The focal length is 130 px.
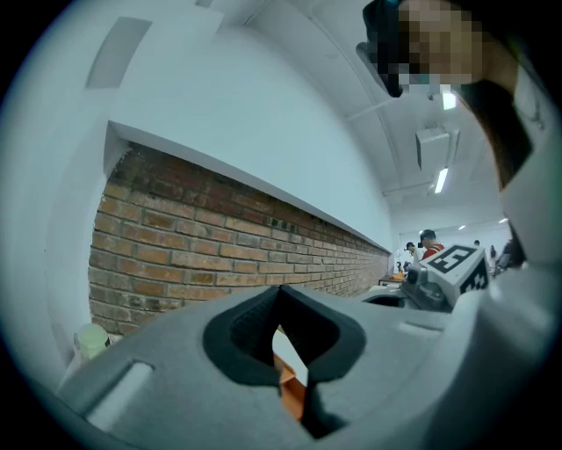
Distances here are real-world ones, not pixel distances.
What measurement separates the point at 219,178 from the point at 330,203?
0.665m

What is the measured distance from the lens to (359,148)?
1.805 m

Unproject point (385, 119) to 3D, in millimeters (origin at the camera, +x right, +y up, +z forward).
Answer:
(1732, 1733, 1539)

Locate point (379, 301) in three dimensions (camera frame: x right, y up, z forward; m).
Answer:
(0.131, -0.105, 0.138)

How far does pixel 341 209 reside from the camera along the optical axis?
3.087 ft

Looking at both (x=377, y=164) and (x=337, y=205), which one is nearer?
(x=337, y=205)

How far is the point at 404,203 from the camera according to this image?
3590 millimetres

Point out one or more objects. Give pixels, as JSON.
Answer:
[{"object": "orange box", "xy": [290, 391]}]

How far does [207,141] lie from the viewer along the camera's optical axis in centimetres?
35.9

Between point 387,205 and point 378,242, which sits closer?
point 378,242

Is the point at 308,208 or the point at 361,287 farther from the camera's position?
the point at 361,287

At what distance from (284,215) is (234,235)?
0.318 meters

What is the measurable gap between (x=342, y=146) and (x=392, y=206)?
4.286 meters

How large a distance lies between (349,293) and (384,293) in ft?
4.810

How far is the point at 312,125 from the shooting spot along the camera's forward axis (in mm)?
826

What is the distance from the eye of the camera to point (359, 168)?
154.3 cm

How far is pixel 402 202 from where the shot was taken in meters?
3.679

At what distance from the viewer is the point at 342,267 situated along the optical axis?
1.175 m
